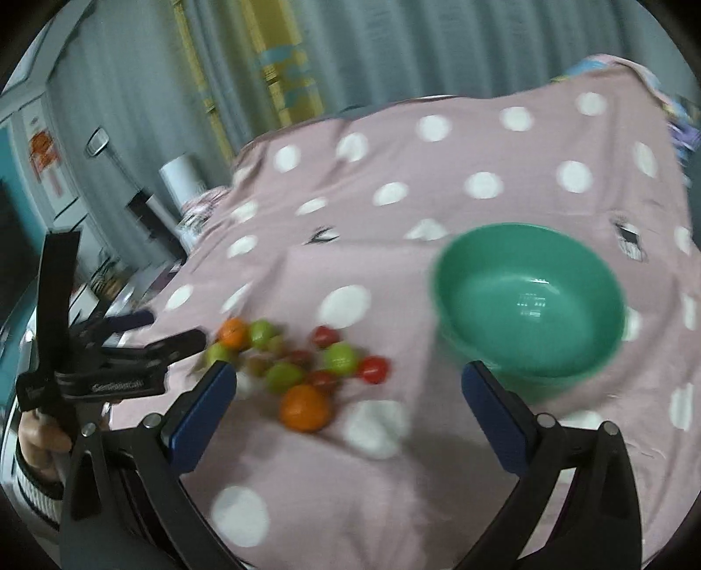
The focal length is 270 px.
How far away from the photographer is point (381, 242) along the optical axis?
414mm

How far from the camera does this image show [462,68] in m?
0.681

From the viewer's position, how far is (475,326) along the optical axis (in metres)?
0.266

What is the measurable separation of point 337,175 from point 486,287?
0.472 m

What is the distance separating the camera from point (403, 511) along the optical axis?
14.5 cm

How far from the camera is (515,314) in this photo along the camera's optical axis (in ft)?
0.869

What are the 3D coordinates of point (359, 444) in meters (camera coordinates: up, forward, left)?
(-0.135, 0.201, -0.007)

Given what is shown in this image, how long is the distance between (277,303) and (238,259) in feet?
0.639

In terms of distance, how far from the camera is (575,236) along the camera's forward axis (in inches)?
12.83

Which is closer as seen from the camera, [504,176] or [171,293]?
[504,176]

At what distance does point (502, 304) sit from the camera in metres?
0.279

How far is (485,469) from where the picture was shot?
0.520ft

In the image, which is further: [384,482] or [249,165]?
[249,165]

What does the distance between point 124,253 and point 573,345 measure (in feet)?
8.864

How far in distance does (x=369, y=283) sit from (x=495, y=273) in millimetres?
167

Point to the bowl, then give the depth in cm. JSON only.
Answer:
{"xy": [530, 307], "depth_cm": 26.4}

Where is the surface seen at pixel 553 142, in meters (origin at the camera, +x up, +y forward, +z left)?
(0.299, 0.379, -0.418)
